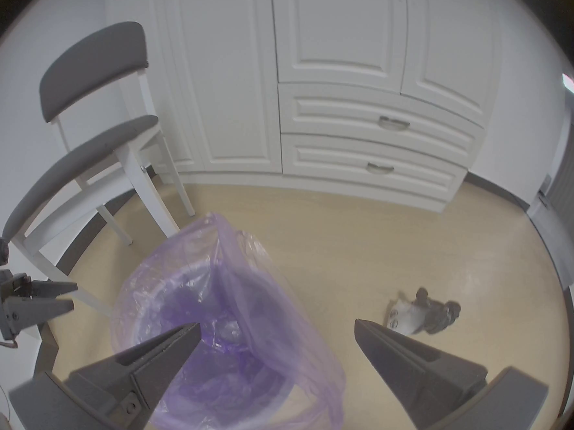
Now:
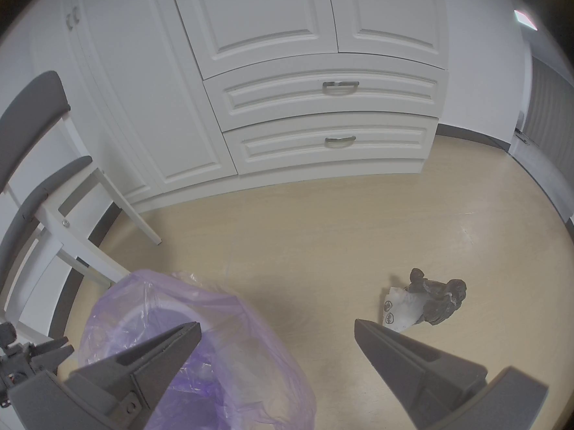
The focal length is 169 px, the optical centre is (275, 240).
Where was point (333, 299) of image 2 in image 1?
[349, 299]
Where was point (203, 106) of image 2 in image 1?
[271, 105]
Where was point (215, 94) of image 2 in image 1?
[285, 98]
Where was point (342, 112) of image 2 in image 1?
[388, 144]
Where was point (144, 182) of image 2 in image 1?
[190, 156]
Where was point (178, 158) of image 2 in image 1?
[232, 144]
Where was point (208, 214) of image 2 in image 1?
[246, 202]
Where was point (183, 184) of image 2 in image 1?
[228, 168]
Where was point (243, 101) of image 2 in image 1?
[308, 111]
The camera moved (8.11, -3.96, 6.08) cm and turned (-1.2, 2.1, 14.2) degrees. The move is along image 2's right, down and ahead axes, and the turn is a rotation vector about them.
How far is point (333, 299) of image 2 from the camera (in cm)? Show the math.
Same point in image 1: (349, 299)
Lens distortion: too large to triangulate
Estimated depth ≈ 37.5 cm
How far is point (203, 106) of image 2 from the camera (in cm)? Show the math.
Same point in image 1: (271, 105)
Lens distortion: too large to triangulate
Estimated depth ≈ 42.8 cm
